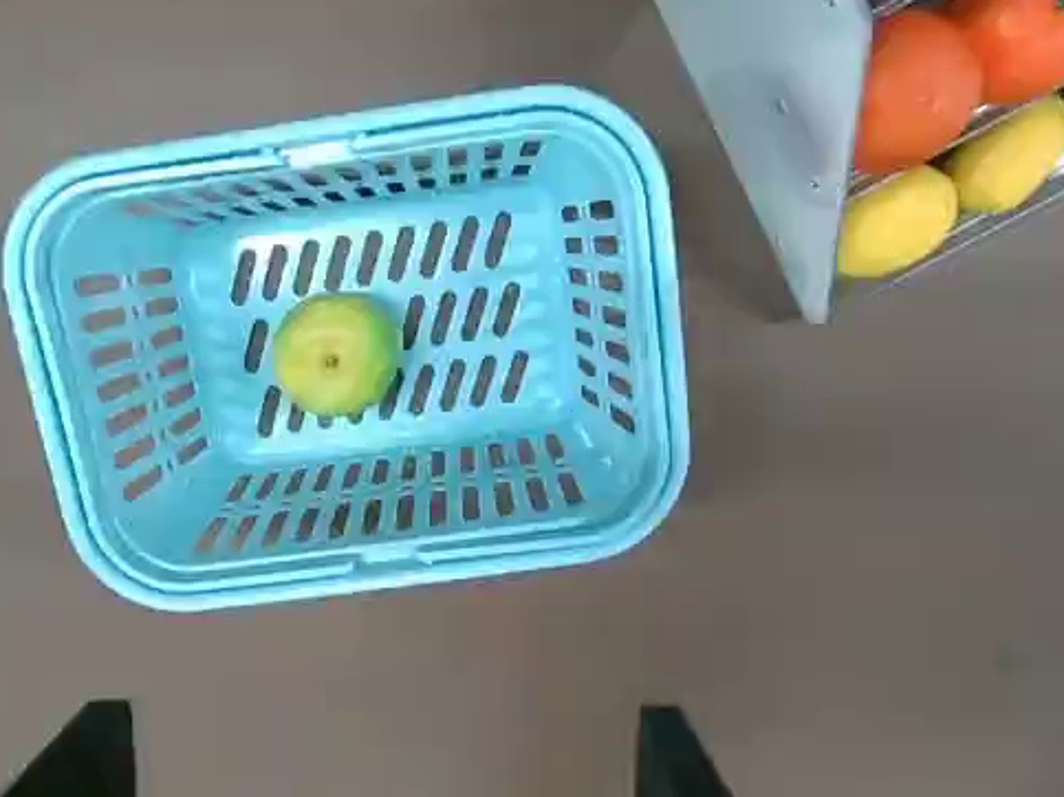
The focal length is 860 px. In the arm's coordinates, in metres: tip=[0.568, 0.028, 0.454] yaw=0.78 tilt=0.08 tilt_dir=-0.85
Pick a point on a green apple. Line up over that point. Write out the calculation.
Green apple: pixel (335, 346)
Spot straight below the gripper: (437, 379)
Offset right in the image: about -0.060 m
Offset up in the image: about 0.030 m
Image right, in the arm's axes = (cos(yaw), sin(yaw)) = (cos(0.78), sin(0.78)) = (0.711, 0.703)
Image up, in the arm's axes = (-sin(yaw), cos(yaw)) = (-0.703, 0.711)
Move = offset right * image right + offset up * image up = -0.060 * (0.711, 0.703) + 0.030 * (-0.703, 0.711) = (-0.064, -0.021) m
New position = tip + move = (0.568, 0.028) + (-0.064, -0.021) = (0.504, 0.007) m
Distance to move = sqrt((-0.064)^2 + (-0.021)^2) = 0.067 m
Lined up before moving (within 0.02 m)? 0.067 >= 0.02, so no
